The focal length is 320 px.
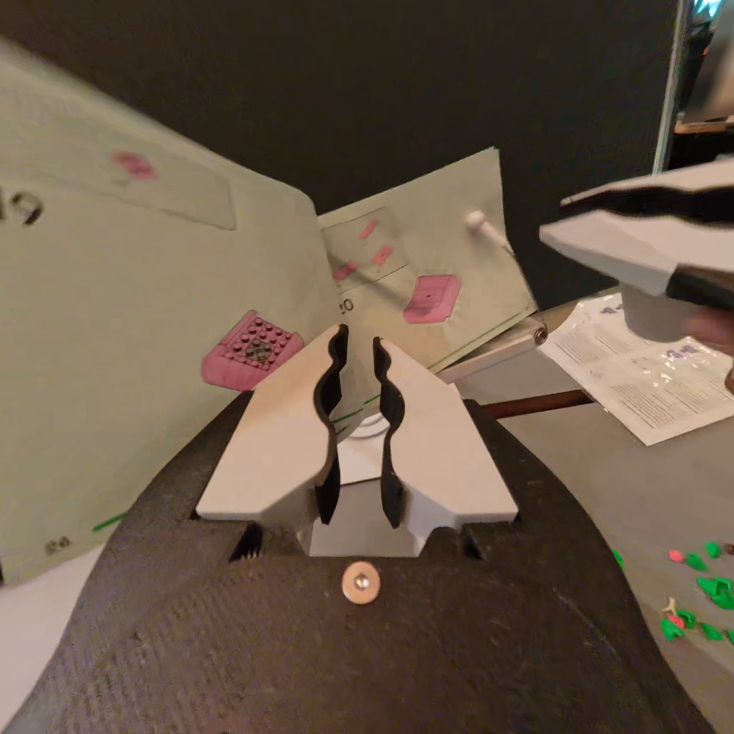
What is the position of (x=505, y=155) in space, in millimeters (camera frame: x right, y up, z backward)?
(77, 118, -176)

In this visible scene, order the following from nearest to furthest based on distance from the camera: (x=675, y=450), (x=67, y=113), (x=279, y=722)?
1. (x=279, y=722)
2. (x=67, y=113)
3. (x=675, y=450)

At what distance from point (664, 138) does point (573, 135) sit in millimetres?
83

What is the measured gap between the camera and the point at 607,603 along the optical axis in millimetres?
52

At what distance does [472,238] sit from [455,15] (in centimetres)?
9.8

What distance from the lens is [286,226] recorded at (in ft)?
0.428

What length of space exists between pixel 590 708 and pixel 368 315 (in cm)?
15.6

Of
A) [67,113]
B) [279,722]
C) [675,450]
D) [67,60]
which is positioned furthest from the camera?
[675,450]

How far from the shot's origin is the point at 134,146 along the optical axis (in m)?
0.087

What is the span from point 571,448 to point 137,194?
1.209 feet

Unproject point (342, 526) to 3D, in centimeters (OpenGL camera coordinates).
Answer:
(-2.0, -13.2, -26.8)

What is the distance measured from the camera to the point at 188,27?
119 millimetres

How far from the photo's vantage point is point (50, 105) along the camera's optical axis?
7.4 centimetres

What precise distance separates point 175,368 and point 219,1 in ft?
0.464

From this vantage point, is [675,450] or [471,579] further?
[675,450]

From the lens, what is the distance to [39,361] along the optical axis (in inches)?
2.72

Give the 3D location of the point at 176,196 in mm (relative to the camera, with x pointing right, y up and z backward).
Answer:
(-57, 51, -95)

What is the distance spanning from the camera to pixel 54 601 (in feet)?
0.773

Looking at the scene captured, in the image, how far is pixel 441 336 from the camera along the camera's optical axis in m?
0.194

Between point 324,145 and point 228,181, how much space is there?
0.059 m

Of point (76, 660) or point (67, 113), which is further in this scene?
point (67, 113)

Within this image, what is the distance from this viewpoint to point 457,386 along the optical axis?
0.374 m
